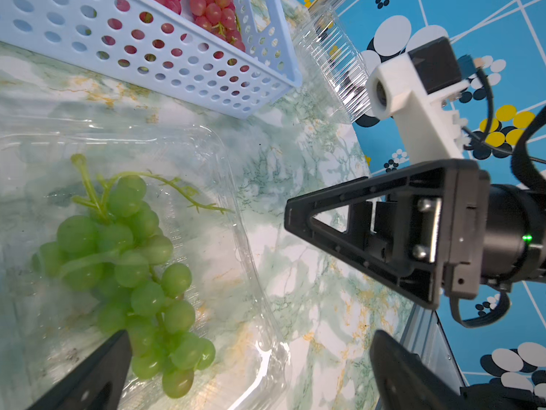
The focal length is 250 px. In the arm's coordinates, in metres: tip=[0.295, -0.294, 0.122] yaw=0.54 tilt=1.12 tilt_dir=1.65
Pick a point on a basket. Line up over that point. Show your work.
Basket: pixel (93, 33)
Going straight down, the gripper lands at: (159, 341)
Gap right in the image ≈ -0.082 m
Gap up in the image ≈ 0.175 m
Image right, in the arm's axes = (cos(yaw), sin(yaw)) = (cos(0.54), sin(0.54)) = (0.858, 0.514)
Image up, in the arm's axes = (-sin(yaw), cos(yaw)) = (-0.514, 0.858)
Move = gap right * image right + gap up * image up = -0.082 * (0.858, 0.514) + 0.175 * (-0.514, 0.858) = (-0.160, 0.108) m
Target = tip + move = (0.295, -0.294) + (-0.160, 0.108) = (0.135, -0.186) m
Distance to move = sqrt((-0.160)^2 + 0.108^2) = 0.193 m
Already lined up (within 0.02 m)? 0.193 >= 0.02, so no
